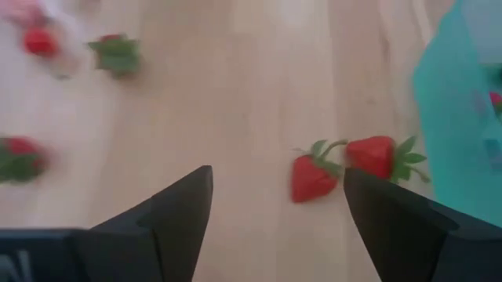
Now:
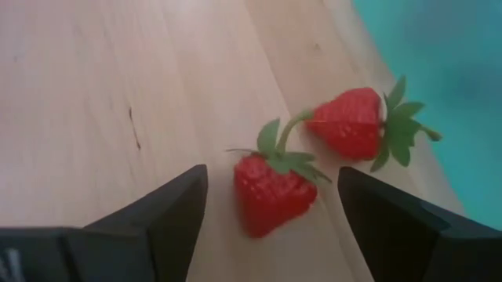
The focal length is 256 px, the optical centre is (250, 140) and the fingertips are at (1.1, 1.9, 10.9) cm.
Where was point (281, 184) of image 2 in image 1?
[315, 174]
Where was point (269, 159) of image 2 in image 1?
[313, 160]
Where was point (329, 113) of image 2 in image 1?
[358, 146]
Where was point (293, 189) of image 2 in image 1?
[321, 179]
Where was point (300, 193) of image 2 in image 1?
[324, 182]
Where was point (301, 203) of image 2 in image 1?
[325, 188]
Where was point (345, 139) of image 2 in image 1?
[364, 163]
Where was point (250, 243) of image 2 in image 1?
[291, 205]
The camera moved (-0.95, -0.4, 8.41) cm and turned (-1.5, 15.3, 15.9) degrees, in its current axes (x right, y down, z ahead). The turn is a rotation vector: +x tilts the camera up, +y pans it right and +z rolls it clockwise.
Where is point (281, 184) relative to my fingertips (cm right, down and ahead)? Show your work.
Same point in image 1: (315, 174)
Lens distortion: small
With the camera's turn undone = (315, 174) rotated by (1.5, -15.3, -15.9) degrees = (252, 157)
Parallax in x = 252 − 281 = -29 px
Pixels from centre = 252 − 250 = 2 px
Depth = (focal length × move right − pixels from centre × move ahead) / parallax = (256 × (-0.95) − 2 × 8.41) / (-29) = (-243.2 − 16.82) / (-29) = -260.02 / (-29) = 9.0 cm
Right of the camera = (x − centre x) × depth / focal length = (281 − 250) × 9.0 / 256 = 1.1 cm
Down from the camera = (y − centre y) × depth / focal length = (184 − 140) × 9.0 / 256 = 1.5 cm
From the fingertips = (right, down, depth) − fingertips = (1.1, 1.5, 9.0) − (1.1, 1.9, 10.9) = (0.0, -0.4, -1.9) cm
Between the fingers? yes
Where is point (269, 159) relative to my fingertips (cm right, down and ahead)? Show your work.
Same point in image 1: (313, 160)
Lens distortion: small
With the camera's turn undone = (313, 160) rotated by (1.5, -15.3, -15.9) degrees = (246, 145)
Parallax in x = 246 − 269 = -23 px
Pixels from centre = 246 − 250 = -4 px
Depth = (focal length × move right − pixels from centre × move ahead) / parallax = (256 × (-0.95) − (-4) × 8.41) / (-23) = (-243.2 − (-33.64)) / (-23) = -209.56 / (-23) = 9.1 cm
Right of the camera = (x − centre x) × depth / focal length = (269 − 250) × 9.1 / 256 = 0.7 cm
Down from the camera = (y − centre y) × depth / focal length = (159 − 140) × 9.1 / 256 = 0.7 cm
From the fingertips = (right, down, depth) − fingertips = (0.7, 0.7, 9.1) − (1.1, 1.9, 10.9) = (-0.4, -1.2, -1.8) cm
Between the fingers? maybe
